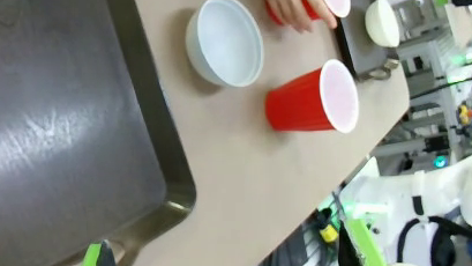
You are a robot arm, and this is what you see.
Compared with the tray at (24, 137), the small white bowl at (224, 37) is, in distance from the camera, farther.
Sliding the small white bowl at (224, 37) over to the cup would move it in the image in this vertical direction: down.
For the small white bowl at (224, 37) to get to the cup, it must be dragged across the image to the right.
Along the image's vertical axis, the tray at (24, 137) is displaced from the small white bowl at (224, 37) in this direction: down.
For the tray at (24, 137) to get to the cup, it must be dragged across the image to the right.
